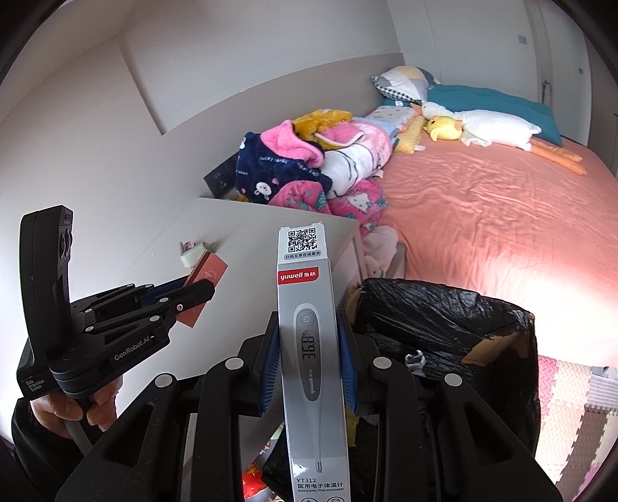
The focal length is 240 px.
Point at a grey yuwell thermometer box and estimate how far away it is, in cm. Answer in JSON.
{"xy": [314, 405], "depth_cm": 9.1}
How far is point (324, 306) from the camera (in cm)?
10.9
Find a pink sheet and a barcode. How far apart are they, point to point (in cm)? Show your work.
Pink sheet: pixel (498, 222), depth ≈ 60.3 cm
Barcode: pixel (303, 239), depth ≈ 12.6 cm
Gap across the image ≈ 65.1 cm
Depth gap = 60.3 - 12.6 = 47.7 cm
Straight-line distance = √(gap across the image² + depth gap²) = √(65.1² + 47.7²) = 80.7 cm
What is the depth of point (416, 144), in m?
1.033
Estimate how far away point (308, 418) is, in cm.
8.9
